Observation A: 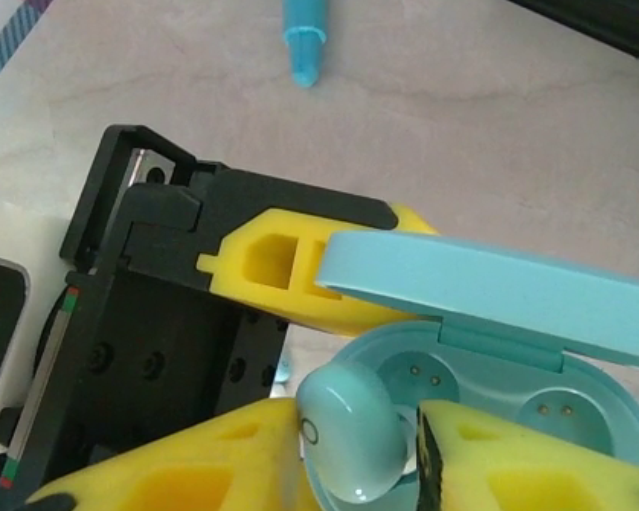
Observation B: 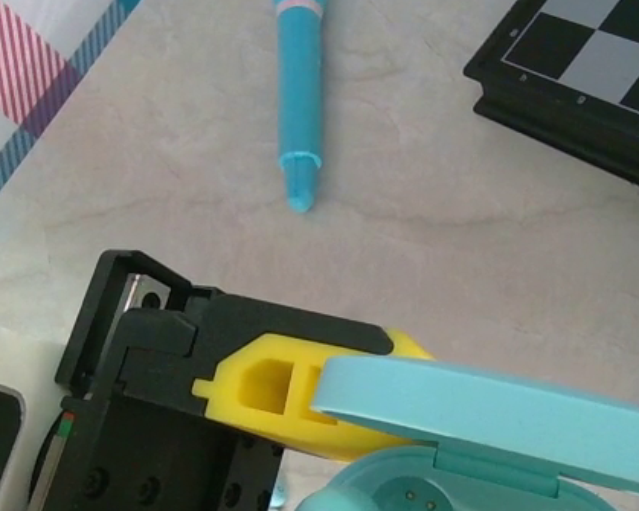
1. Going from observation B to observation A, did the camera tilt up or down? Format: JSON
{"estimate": "down"}
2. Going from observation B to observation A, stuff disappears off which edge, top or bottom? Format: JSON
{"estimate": "top"}
